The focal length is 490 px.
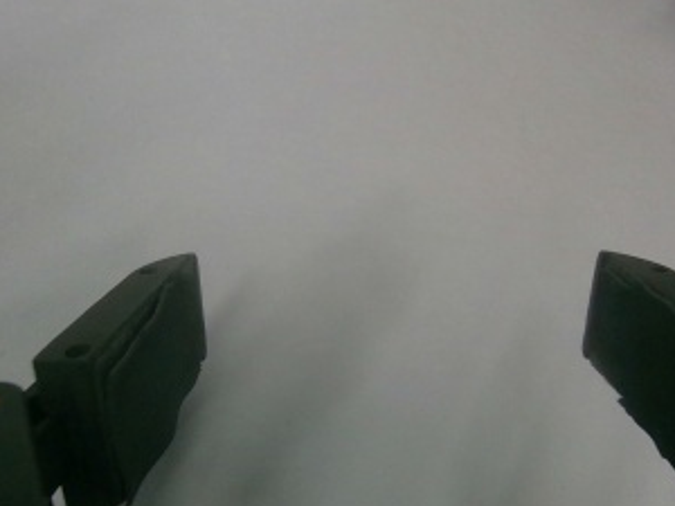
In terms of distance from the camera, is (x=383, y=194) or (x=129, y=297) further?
(x=383, y=194)

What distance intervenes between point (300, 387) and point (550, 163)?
13.1 cm

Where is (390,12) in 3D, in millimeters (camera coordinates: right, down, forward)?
(21, -95, 191)

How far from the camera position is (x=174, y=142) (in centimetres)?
14.3

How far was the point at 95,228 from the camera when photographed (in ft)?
0.42

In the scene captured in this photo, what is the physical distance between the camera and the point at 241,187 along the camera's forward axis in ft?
0.47

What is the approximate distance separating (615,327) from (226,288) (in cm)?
9.2

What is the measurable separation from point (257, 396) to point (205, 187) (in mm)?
60

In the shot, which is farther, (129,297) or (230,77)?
(230,77)

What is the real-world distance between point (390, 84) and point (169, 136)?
3.19 inches

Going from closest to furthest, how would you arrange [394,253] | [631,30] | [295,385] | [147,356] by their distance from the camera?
[147,356], [295,385], [394,253], [631,30]

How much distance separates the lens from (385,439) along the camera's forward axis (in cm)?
13.0

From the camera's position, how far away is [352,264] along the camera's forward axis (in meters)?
0.15

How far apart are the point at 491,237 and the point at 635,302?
3.38 inches

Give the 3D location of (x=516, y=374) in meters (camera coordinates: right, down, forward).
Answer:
(0.055, 0.037, 0.149)

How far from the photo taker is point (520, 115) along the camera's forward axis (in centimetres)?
19.3

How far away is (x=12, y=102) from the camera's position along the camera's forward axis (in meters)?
0.13

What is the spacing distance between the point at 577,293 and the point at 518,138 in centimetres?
6.3

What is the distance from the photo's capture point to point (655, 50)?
242 millimetres

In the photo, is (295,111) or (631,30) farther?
(631,30)

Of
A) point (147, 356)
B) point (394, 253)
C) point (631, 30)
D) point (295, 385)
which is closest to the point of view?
point (147, 356)

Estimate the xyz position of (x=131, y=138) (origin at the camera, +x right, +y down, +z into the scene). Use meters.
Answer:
(-0.059, -0.033, 0.139)

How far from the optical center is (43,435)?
0.06m
